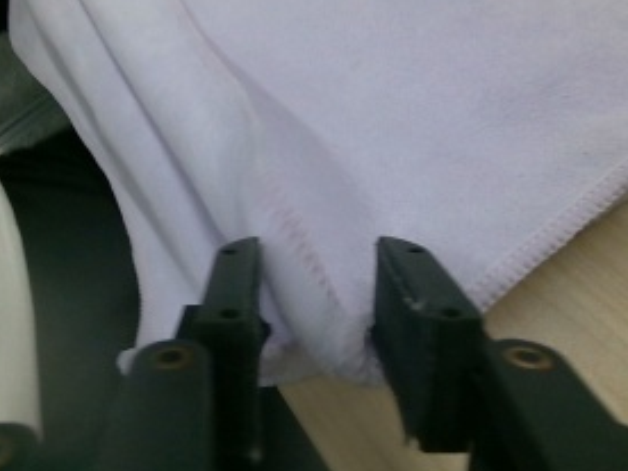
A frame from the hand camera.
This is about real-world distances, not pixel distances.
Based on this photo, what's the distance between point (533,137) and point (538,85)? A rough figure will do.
about 1 inch
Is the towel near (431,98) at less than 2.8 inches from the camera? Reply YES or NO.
NO
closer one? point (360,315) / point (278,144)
point (360,315)
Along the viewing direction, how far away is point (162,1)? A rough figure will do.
about 7 inches
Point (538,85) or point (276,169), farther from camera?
point (538,85)
